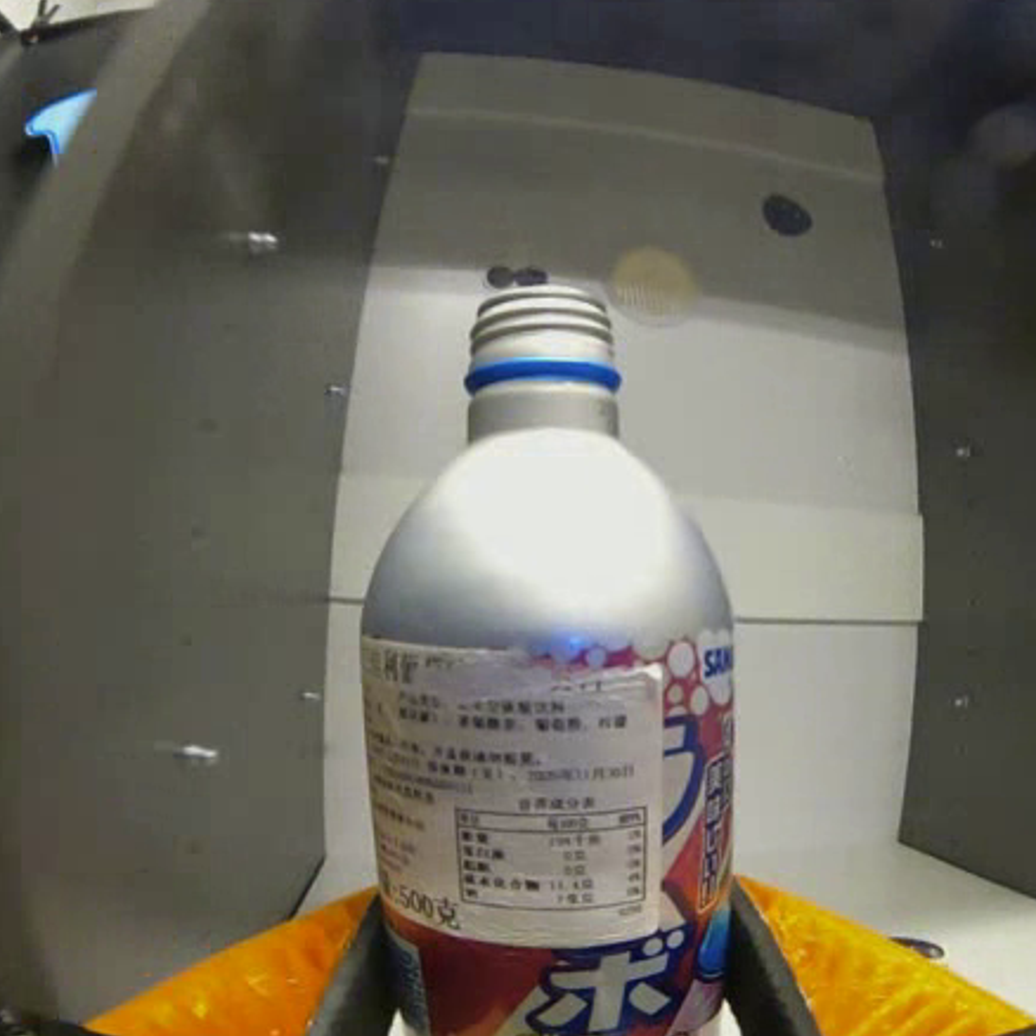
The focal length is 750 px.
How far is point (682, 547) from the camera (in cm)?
10.6
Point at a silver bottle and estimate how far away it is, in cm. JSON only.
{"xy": [542, 765], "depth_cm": 9.0}
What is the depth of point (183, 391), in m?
0.17
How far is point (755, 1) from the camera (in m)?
0.35
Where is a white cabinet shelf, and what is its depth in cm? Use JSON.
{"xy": [968, 940], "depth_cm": 25.8}
